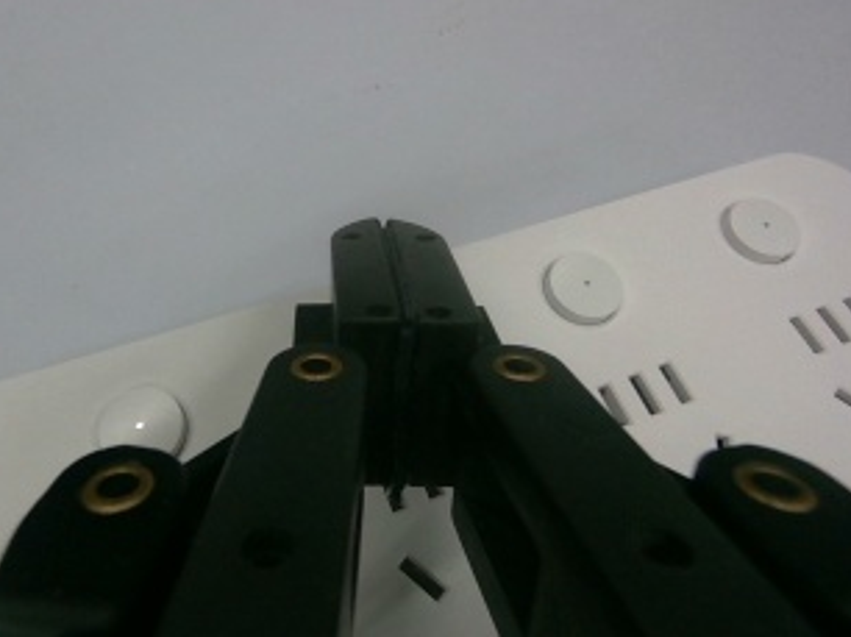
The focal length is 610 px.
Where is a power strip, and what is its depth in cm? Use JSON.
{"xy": [724, 296], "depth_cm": 11.8}
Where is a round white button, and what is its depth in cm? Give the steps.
Location: (582, 282)
Endpoints: (543, 289), (621, 289)
Size in the image = 621 - 543 = 78 px
Physical size: about 1.5 cm
Distance from the camera = focal length * physical size / size in the image = 610 * 1.5 / 78 = 11.7 cm
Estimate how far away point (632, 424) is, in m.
0.11
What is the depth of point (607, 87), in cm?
18.7
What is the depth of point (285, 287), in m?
0.15
